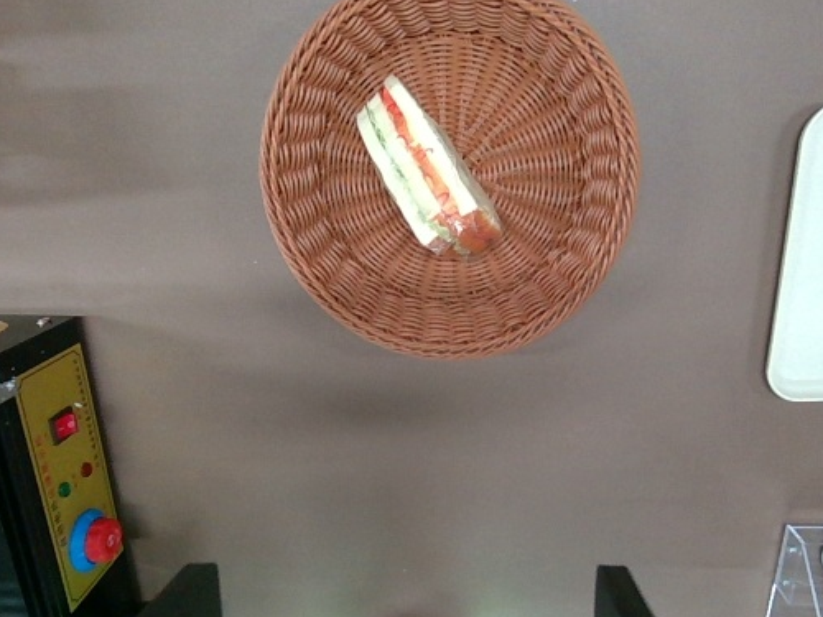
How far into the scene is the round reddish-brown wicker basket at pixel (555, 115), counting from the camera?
20.2 inches

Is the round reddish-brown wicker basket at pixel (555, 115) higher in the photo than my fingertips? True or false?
true

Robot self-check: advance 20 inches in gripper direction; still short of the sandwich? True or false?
false

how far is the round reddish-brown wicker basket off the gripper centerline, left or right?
right: 3.6 inches

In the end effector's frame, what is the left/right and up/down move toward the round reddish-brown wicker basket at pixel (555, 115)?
right: 3.6 inches / up: 7.7 inches

